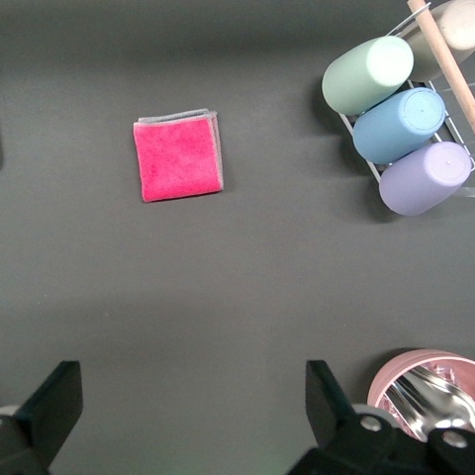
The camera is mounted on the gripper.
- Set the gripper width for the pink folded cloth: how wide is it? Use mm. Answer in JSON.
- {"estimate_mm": 124}
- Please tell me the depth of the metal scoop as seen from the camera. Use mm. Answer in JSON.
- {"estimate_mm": 576}
